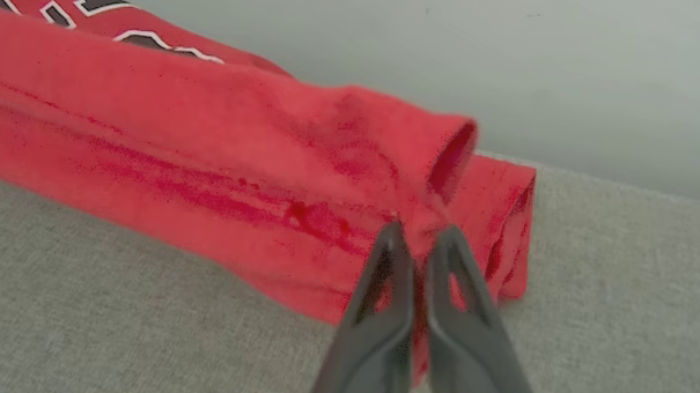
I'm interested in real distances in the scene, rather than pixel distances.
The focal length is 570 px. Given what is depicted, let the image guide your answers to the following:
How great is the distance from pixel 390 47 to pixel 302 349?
0.270 m

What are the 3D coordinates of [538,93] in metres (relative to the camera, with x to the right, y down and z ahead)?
(0.139, -0.077, 0.405)

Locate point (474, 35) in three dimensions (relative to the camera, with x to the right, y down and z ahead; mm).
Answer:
(86, -112, 386)

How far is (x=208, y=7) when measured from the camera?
1.485ft

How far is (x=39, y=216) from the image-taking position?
264mm

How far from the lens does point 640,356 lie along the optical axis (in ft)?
0.668

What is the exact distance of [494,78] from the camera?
40.8 centimetres

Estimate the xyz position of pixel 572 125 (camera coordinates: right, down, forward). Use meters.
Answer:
(0.169, -0.055, 0.416)

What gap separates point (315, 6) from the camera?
0.414 m

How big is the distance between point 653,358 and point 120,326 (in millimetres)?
205

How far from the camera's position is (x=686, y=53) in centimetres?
34.0

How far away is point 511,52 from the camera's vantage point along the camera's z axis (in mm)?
387

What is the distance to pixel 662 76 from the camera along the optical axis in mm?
359

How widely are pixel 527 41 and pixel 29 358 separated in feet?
1.082

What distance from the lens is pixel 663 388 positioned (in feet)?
0.642
